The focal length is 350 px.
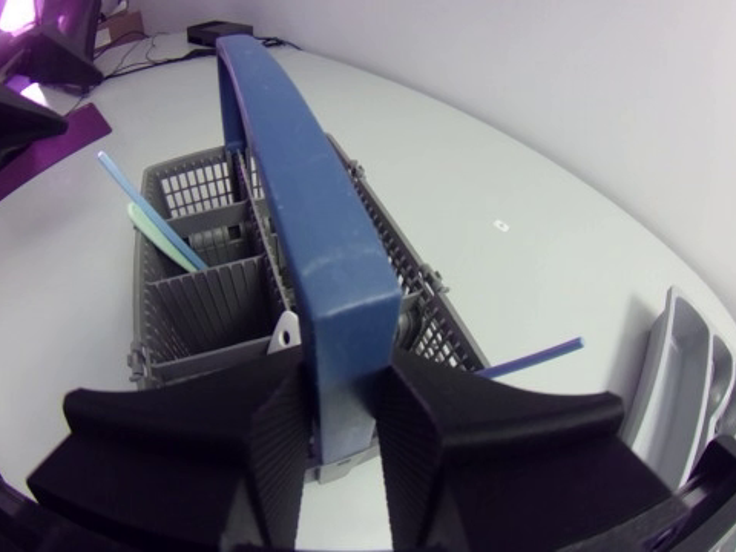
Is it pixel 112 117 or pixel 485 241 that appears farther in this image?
pixel 112 117

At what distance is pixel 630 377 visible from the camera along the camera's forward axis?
0.285 meters

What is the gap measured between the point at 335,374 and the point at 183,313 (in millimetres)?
191

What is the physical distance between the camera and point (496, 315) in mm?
319

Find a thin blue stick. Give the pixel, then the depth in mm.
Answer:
(532, 361), 178 mm

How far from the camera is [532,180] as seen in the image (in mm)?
487

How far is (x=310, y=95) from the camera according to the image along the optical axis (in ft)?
1.900

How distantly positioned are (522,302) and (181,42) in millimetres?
1240

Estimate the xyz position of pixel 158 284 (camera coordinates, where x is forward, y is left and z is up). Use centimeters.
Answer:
(19.2, 13.1, -0.7)

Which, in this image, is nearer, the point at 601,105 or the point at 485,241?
the point at 485,241

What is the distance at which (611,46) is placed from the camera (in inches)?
14.16

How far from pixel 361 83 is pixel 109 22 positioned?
190.9cm

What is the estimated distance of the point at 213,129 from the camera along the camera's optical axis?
18.59 inches

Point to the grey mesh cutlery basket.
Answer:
(193, 292)

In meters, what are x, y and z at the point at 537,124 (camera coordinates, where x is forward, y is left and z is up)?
(0.539, -0.313, 0.269)

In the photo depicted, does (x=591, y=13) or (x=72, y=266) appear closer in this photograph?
(x=72, y=266)

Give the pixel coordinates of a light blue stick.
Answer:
(131, 193)

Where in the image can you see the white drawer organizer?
(703, 382)

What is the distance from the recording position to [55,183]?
361 mm

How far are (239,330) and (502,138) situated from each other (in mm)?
545

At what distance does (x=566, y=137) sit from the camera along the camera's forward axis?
20.17 inches
